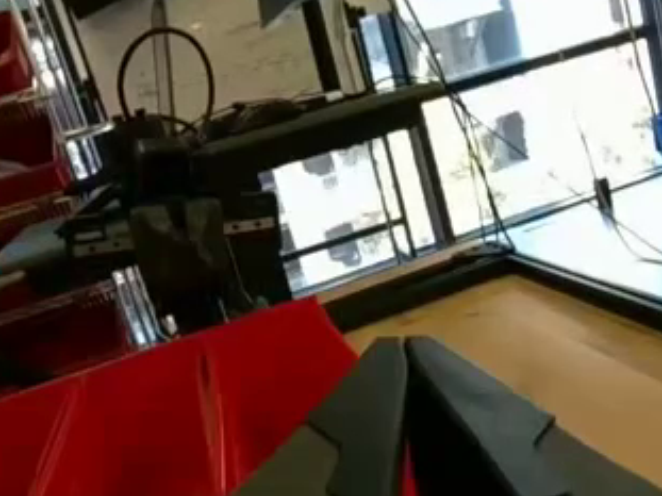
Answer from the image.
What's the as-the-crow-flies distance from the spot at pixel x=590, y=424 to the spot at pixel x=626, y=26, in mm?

About 3612 millimeters.

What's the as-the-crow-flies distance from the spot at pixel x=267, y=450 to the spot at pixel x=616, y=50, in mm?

About 3580 millimeters.

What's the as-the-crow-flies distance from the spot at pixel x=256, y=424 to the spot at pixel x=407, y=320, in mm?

About 226 millimeters.

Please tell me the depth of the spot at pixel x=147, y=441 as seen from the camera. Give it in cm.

About 57.3 centimeters.

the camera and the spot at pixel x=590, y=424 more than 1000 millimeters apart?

No.

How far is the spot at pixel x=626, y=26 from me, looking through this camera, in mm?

About 3544 millimeters.

